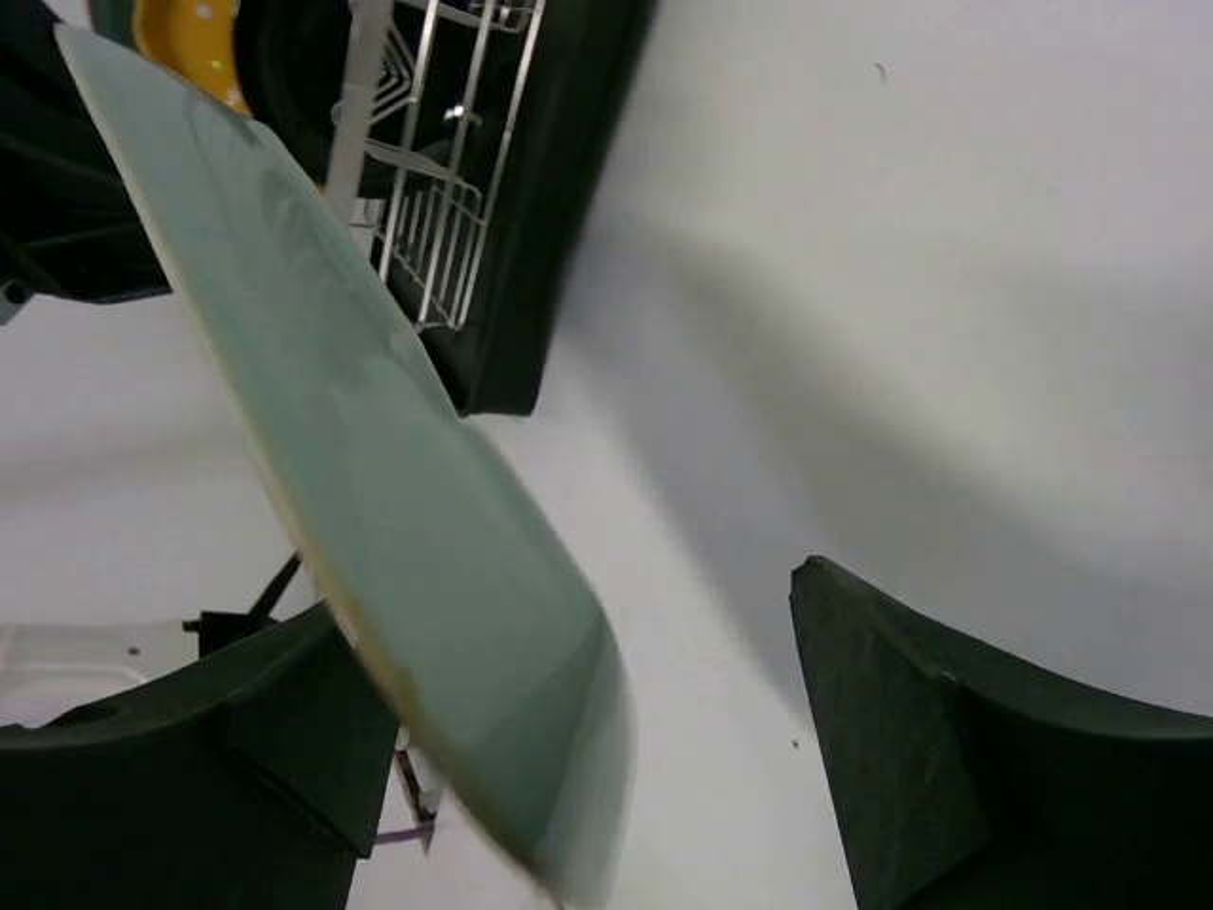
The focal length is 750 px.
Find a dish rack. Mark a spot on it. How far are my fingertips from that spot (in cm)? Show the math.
Where the fingertips would meet: pixel (606, 572), depth: about 14.9 cm
Dish rack: pixel (431, 226), depth: about 48.6 cm
Forward = object depth - fingertip depth = 48.6 - 14.9 = 33.7 cm
Right of the fingertips: about -12.1 cm
Down from the fingertips: about -17.7 cm
Straight-line distance = sqrt(forward^2 + right^2 + down^2) = sqrt(33.7^2 + (-12.1)^2 + (-17.7)^2) = 39.9 cm
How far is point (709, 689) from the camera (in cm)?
30.8
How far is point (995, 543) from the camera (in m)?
0.211
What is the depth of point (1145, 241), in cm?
18.5
